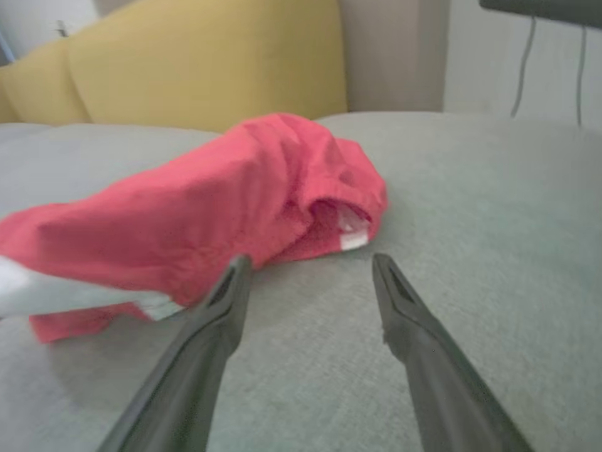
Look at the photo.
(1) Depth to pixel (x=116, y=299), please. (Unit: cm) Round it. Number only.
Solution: 14
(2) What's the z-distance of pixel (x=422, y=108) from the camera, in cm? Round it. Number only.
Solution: 84
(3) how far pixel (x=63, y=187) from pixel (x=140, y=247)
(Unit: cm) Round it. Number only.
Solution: 51
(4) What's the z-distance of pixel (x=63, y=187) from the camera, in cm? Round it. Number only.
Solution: 53
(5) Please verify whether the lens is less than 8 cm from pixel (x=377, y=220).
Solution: no
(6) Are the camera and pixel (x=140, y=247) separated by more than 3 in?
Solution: yes
